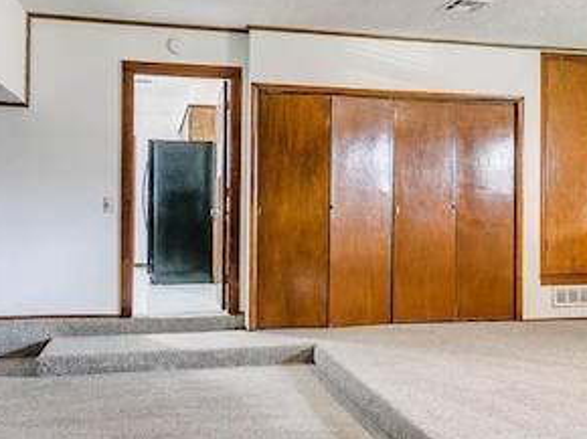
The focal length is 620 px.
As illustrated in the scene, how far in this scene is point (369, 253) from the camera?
17.2 feet

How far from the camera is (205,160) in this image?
7.42m

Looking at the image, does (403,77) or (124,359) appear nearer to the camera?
(124,359)

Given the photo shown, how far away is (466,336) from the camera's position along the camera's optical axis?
4.75 metres

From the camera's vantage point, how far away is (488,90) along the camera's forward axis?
5.50 meters

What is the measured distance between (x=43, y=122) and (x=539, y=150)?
4.25 meters

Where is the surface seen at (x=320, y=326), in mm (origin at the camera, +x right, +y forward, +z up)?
(233, 5137, -890)

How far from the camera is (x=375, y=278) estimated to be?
17.2 ft

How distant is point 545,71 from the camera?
5.59 meters

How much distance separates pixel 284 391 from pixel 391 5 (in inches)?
111

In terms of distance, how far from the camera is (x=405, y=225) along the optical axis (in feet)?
17.4

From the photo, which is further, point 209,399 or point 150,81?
point 150,81

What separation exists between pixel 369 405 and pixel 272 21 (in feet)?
10.1

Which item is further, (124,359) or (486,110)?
(486,110)

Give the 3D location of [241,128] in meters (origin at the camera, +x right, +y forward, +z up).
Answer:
(-0.42, 5.13, 0.75)

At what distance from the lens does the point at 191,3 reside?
14.8ft

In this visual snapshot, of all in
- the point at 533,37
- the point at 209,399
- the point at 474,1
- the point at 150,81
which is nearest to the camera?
the point at 209,399

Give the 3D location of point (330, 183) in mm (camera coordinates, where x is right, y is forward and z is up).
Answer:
(319, 5156, 306)

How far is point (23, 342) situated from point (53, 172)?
1.33 m

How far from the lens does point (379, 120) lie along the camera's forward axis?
528cm

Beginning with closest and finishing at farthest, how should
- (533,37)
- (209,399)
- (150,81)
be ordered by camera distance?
(209,399) → (533,37) → (150,81)

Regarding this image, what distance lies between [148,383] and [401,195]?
8.54 feet

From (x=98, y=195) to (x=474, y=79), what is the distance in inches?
133
